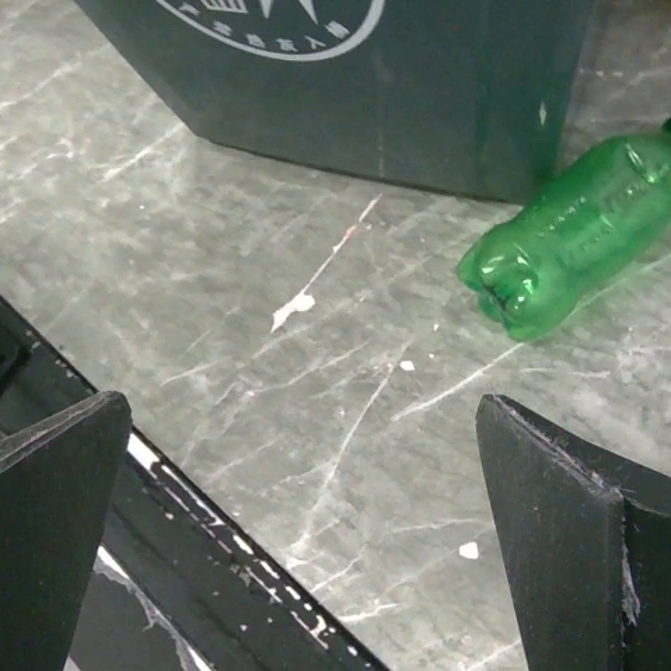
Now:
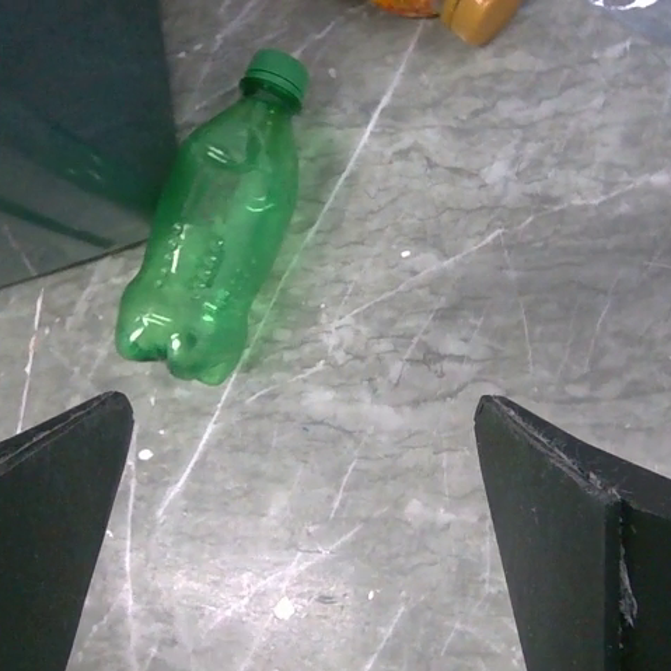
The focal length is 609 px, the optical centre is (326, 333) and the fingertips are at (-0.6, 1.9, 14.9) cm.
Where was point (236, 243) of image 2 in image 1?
[617, 237]
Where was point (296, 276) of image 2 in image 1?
[617, 294]
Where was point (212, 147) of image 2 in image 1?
[634, 155]
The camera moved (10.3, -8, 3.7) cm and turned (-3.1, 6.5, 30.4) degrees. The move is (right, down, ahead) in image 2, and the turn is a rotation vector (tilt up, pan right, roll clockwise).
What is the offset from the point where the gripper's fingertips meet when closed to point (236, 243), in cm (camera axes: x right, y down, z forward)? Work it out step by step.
In image 1: (617, 237)
Lens distortion: small
Without the rotation = (617, 237) rotated by (3.1, -6.5, -30.4) degrees = (450, 95)
Shift in x = 450 − 236 = 214 px
Pixels from centre = 450 − 326 = 124 px
Depth = (focal length × move right − pixels from centre × move ahead) ÷ shift = (609 × 10.3 − 124 × 3.7) ÷ 214 = (6272.7 − 458.8) ÷ 214 = 5813.9 ÷ 214 = 27.2 cm
Right of the camera = (x − centre x) × depth ÷ focal length = (236 − 326) × 27.2 ÷ 609 = -4.0 cm
Down from the camera = (y − centre y) × depth ÷ focal length = (243 − 333) × 27.2 ÷ 609 = -4.0 cm
From the fingertips = (right, down, depth) − fingertips = (-4.0, -4.0, 27.2) − (-0.6, 1.9, 14.9) = (-3.4, -5.9, 12.3) cm
Between the fingers? no
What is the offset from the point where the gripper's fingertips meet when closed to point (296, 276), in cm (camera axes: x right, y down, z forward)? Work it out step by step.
In image 1: (617, 294)
Lens distortion: small
Without the rotation = (617, 294) rotated by (3.1, -6.5, -30.4) degrees = (477, 144)
Shift in x = 477 − 296 = 181 px
Pixels from centre = 477 − 326 = 151 px
Depth = (focal length × move right − pixels from centre × move ahead) ÷ shift = (609 × 10.3 − 151 × 3.7) ÷ 181 = (6272.7 − 558.7) ÷ 181 = 5714 ÷ 181 = 31.6 cm
Right of the camera = (x − centre x) × depth ÷ focal length = (296 − 326) × 31.6 ÷ 609 = -1.6 cm
Down from the camera = (y − centre y) × depth ÷ focal length = (276 − 333) × 31.6 ÷ 609 = -3.0 cm
From the fingertips = (right, down, depth) − fingertips = (-1.6, -3.0, 31.6) − (-0.6, 1.9, 14.9) = (-1.0, -4.9, 16.7) cm
Between the fingers? no
